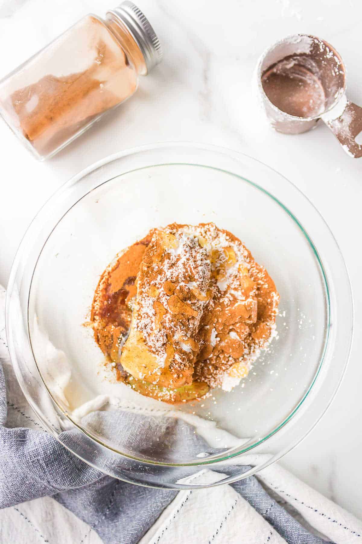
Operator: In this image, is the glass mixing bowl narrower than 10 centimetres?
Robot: No.
